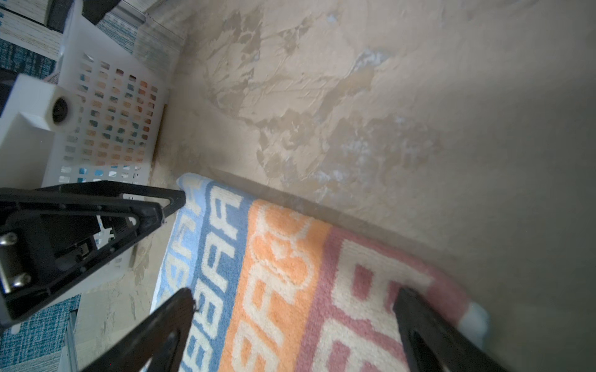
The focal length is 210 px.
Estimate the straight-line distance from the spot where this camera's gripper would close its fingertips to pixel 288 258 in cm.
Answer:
3.8

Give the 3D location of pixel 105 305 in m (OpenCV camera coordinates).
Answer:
(-0.343, 0.207, 0.379)

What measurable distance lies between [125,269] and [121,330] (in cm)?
9.2

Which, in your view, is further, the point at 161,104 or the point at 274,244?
the point at 161,104

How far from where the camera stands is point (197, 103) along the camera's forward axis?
252mm

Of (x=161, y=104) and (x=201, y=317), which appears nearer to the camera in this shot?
(x=201, y=317)

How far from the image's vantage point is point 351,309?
0.108 metres

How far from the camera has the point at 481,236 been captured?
86 mm

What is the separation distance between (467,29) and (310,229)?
12.0cm

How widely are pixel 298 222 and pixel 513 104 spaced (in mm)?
111

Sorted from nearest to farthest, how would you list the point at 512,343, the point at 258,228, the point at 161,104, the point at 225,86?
the point at 512,343 < the point at 258,228 < the point at 225,86 < the point at 161,104

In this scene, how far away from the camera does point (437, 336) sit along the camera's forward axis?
69mm

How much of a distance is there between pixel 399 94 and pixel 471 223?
6.8 centimetres

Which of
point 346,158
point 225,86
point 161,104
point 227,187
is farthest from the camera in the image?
point 161,104

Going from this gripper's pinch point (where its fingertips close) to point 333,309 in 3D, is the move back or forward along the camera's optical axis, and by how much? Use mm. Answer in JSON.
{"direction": "forward", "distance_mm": 18}

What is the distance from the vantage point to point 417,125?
0.106 metres

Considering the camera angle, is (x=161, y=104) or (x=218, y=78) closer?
(x=218, y=78)

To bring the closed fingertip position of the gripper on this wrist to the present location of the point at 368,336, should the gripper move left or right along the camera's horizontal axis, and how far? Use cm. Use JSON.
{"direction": "right", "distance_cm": 3.7}

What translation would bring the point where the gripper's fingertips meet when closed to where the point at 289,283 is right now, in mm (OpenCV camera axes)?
(-2, 8, 37)

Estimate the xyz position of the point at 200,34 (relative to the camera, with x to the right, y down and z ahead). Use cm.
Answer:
(-12.2, -18.0, 27.1)

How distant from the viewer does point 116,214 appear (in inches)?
5.03

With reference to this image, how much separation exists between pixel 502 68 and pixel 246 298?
0.609 ft

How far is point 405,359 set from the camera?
0.095 m

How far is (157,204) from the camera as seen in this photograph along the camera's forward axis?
13.9 cm

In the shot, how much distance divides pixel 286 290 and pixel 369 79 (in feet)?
0.428

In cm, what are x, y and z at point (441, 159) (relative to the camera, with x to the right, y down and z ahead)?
(6.9, -1.1, 9.8)

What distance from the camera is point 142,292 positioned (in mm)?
286
